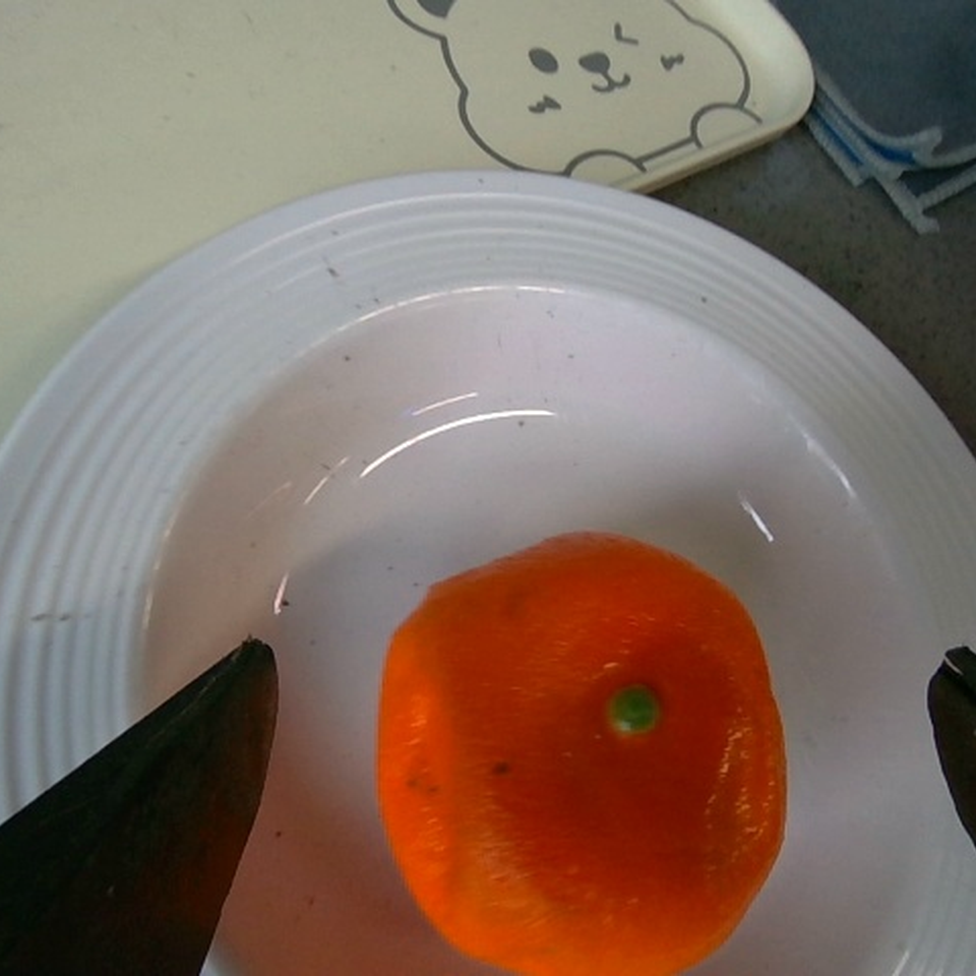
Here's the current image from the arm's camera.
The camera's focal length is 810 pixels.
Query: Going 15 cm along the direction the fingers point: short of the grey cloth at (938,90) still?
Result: yes
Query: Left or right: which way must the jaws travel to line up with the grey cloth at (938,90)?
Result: right
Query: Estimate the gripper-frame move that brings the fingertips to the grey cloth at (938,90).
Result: right 13.9 cm, up 5.2 cm, forward 24.2 cm
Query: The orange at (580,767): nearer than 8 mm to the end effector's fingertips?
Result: no
